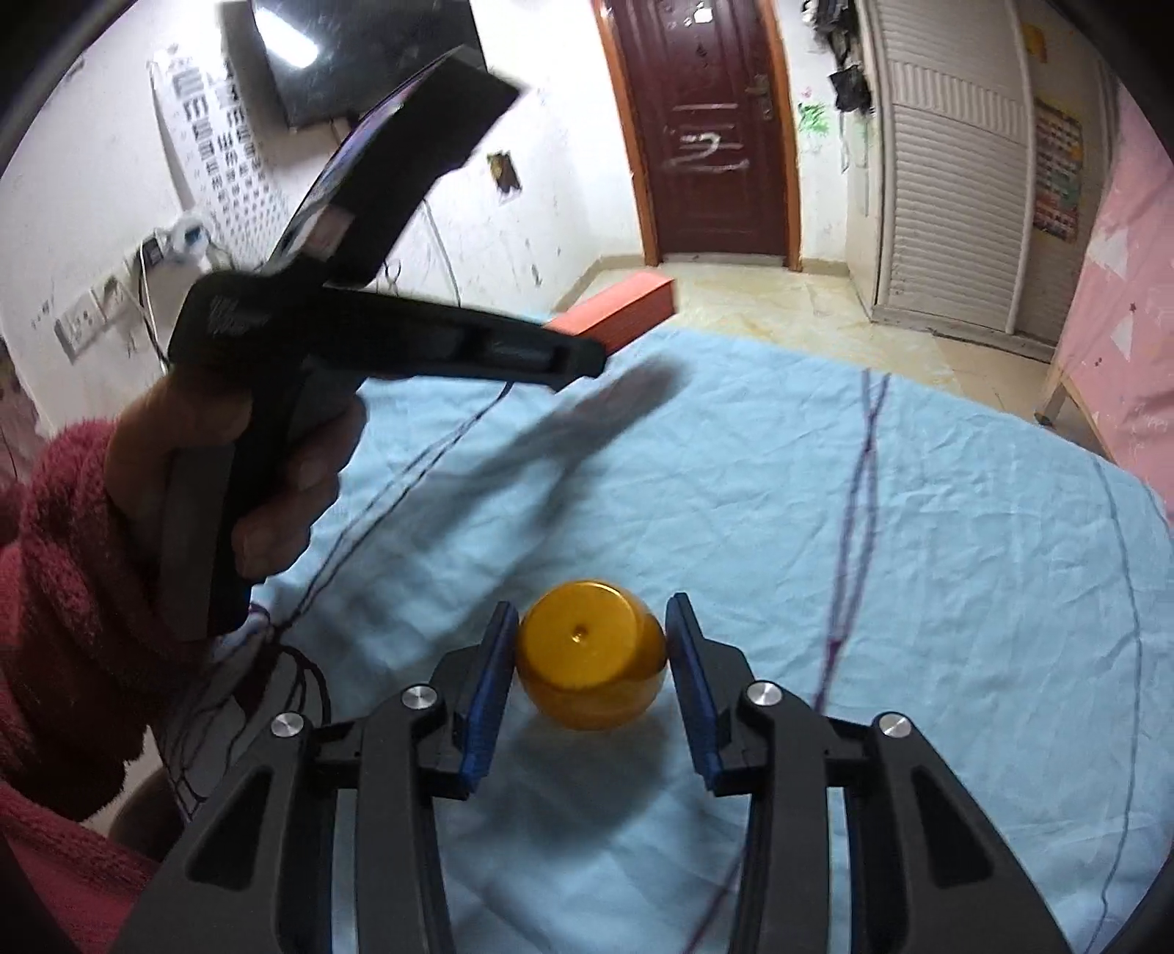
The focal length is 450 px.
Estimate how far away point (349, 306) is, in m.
0.091
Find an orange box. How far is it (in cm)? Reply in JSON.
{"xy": [624, 309], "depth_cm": 21.2}
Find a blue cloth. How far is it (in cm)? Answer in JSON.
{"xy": [770, 526], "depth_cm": 16.5}
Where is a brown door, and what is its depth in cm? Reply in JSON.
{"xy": [712, 125], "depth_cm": 165.7}
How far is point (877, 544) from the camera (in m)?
0.148
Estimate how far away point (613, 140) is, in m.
1.842
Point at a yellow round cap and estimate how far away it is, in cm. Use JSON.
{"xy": [587, 661], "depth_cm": 10.1}
